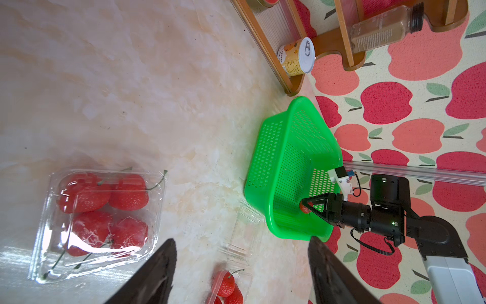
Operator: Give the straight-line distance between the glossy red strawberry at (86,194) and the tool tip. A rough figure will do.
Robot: About 16 centimetres
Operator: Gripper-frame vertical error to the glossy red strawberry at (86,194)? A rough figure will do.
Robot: 2 centimetres down
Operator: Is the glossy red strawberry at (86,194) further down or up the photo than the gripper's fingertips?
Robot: Up
